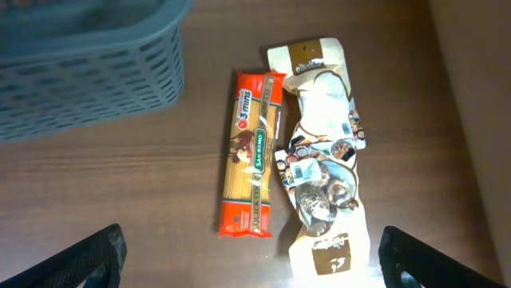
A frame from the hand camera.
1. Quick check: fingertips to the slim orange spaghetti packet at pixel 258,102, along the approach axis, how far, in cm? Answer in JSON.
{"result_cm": 38.4}
